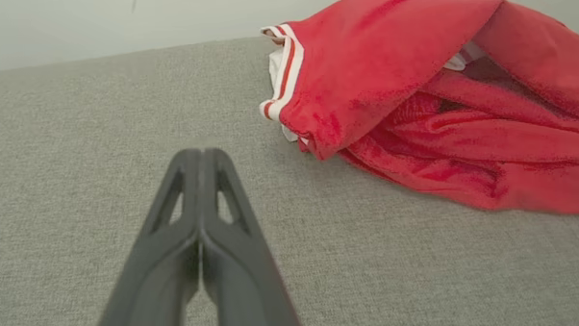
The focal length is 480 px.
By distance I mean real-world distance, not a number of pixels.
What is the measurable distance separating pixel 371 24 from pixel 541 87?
0.296ft

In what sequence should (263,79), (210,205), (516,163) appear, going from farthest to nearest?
1. (263,79)
2. (516,163)
3. (210,205)

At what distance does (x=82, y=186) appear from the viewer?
27.1cm

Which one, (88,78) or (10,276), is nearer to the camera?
(10,276)

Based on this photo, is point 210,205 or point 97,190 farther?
point 97,190

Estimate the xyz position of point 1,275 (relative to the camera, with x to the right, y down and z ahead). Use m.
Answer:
(-0.145, 0.058, 0.226)

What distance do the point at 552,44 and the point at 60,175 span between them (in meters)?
0.282

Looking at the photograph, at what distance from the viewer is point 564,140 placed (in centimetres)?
25.9

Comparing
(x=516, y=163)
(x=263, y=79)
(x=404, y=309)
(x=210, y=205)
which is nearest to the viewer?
(x=210, y=205)

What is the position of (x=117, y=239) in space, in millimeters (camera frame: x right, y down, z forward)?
(-90, 41, 242)

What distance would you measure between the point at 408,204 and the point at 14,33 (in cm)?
53.5

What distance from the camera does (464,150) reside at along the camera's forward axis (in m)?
0.265

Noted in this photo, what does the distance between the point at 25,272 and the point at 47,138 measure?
112 mm

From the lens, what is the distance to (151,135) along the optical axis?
30.8 cm

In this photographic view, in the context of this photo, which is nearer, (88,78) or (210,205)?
(210,205)

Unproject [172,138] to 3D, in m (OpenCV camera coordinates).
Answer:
(-0.077, -0.015, 0.305)

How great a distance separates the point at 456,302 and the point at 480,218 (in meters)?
0.051

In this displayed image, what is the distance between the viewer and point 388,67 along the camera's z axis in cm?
24.2

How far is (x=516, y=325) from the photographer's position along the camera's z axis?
0.723ft

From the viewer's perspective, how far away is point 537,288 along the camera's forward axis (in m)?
0.233

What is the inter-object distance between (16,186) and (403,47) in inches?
9.32

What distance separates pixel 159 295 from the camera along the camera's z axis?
0.227 ft

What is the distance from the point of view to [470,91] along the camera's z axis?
0.852 ft
